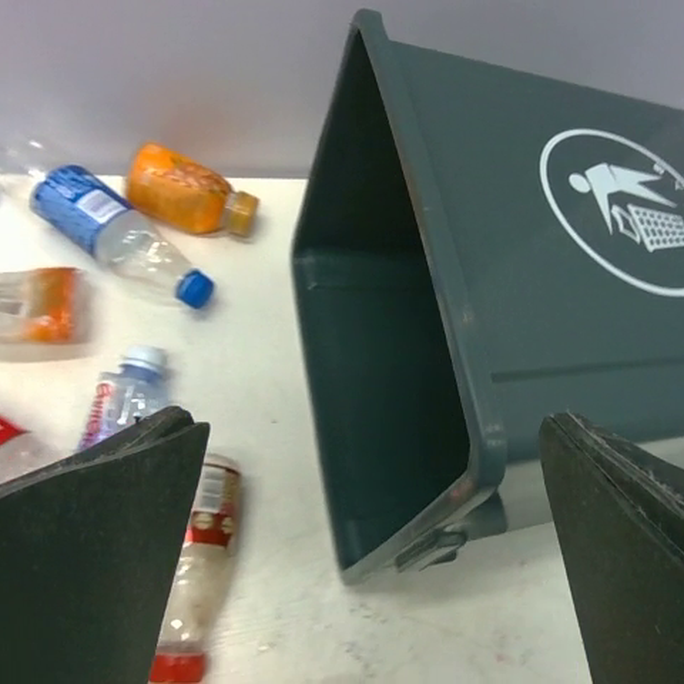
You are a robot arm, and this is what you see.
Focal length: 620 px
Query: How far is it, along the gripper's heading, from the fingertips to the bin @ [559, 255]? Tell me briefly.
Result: About 16.3cm.
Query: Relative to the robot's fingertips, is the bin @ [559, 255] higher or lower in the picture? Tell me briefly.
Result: The bin @ [559, 255] is higher in the picture.
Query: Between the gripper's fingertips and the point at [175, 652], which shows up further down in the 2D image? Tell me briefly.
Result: In the 2D image, the point at [175, 652] appears further down.
